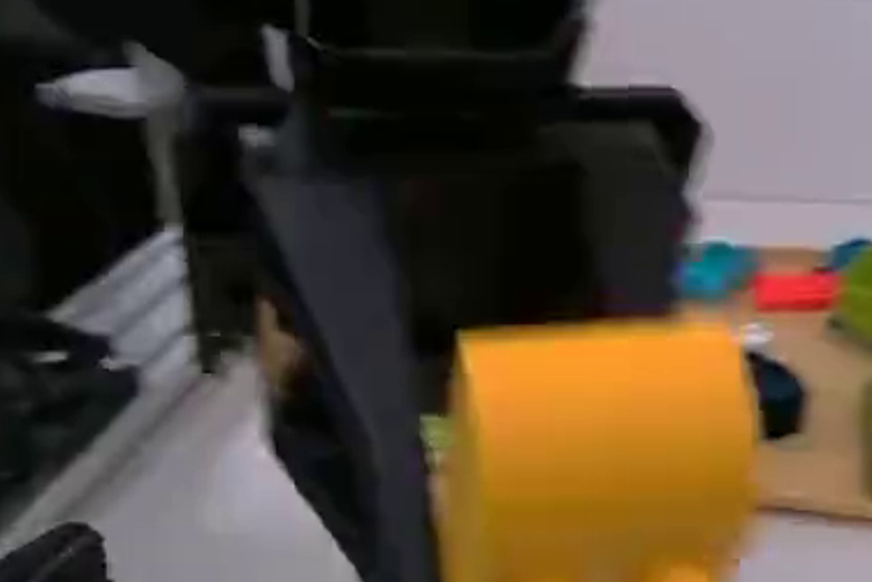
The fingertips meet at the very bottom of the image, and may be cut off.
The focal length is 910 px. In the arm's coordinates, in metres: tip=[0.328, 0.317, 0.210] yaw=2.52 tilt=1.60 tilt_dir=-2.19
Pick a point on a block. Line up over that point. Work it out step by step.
Block: pixel (604, 471)
Going straight down, the gripper lands at: (526, 568)
Gap right in the image ≈ 0.008 m
Gap up in the image ≈ 0.004 m
Image right, in the arm's axes = (cos(yaw), sin(yaw)) = (cos(2.52), sin(2.52)) = (-0.813, 0.582)
Image up, in the arm's axes = (-sin(yaw), cos(yaw)) = (-0.582, -0.813)
Move = gap right × image right + gap up × image up = 0.008 × (-0.813, 0.582) + 0.004 × (-0.582, -0.813) = (-0.009, 0.001) m
New position = tip + move = (0.328, 0.317) + (-0.009, 0.001) = (0.319, 0.318) m
Length of the move = √((-0.009)² + 0.001²) = 0.009 m
Lined up to begin with (within 0.02 m)? 0.009 < 0.02, so yes
